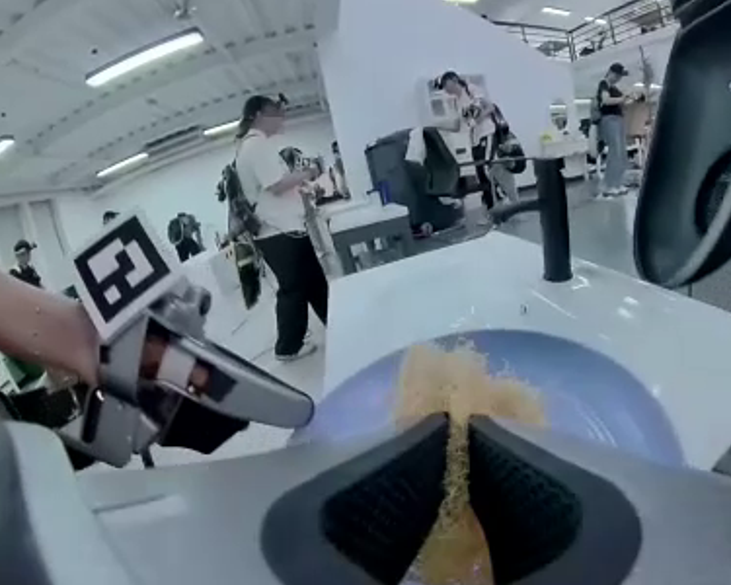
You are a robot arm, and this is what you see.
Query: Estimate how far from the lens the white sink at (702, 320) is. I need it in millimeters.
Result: 167 mm.
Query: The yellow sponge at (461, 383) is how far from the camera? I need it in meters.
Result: 0.116 m.
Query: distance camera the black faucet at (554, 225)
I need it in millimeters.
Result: 333 mm.
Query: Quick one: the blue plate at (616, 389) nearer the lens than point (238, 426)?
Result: Yep.
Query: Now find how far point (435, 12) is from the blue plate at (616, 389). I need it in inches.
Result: 175.7 in.
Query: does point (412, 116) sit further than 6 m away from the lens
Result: Nope.
